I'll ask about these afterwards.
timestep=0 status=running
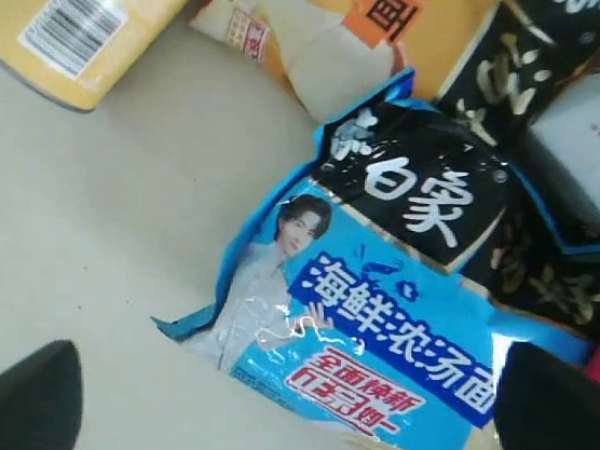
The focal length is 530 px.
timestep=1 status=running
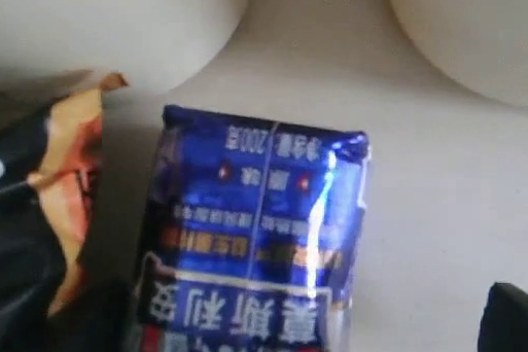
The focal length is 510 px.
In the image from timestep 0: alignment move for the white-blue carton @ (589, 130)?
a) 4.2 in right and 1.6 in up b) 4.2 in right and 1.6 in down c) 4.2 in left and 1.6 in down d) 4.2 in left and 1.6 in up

a

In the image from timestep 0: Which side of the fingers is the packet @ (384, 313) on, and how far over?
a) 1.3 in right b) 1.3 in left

a

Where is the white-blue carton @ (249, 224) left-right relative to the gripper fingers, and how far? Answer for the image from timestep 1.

0.5 in left

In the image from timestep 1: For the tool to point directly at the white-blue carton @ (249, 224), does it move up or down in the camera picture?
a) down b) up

b

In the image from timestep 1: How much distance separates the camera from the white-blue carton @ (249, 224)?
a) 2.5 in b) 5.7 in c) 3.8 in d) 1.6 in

c

